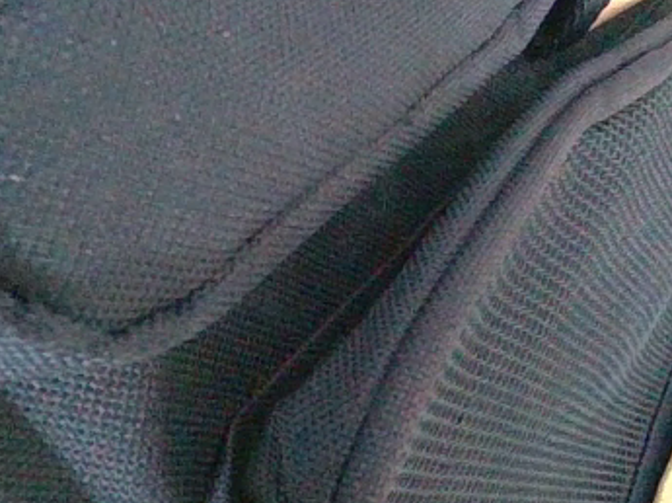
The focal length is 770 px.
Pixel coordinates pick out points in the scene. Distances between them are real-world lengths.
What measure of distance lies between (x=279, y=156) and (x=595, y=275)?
5.7 cm

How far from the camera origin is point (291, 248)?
0.080 m

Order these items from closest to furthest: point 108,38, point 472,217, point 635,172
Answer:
point 108,38 < point 472,217 < point 635,172

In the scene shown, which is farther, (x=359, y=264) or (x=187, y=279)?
(x=359, y=264)

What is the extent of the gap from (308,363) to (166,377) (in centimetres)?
1.9

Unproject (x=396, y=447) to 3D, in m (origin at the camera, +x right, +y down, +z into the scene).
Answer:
(0.006, 0.019, 0.071)

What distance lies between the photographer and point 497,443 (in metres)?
0.103

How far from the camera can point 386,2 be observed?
90mm

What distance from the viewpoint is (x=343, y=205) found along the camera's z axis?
0.085 m

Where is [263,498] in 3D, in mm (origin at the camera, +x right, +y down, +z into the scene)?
(-8, 27, 81)

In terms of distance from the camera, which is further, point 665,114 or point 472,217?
point 665,114

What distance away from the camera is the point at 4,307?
60 mm

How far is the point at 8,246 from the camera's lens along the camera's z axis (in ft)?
0.200

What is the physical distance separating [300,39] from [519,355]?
5.0cm

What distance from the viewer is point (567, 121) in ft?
0.327

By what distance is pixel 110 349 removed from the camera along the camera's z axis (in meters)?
0.066

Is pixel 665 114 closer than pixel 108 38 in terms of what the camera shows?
No

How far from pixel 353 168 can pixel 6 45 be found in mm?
39

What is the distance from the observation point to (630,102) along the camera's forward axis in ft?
0.360

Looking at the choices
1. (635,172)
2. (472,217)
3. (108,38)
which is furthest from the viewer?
(635,172)

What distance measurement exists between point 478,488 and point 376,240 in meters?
0.036

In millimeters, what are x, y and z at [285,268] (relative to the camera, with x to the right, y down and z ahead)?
(-6, 2, 86)
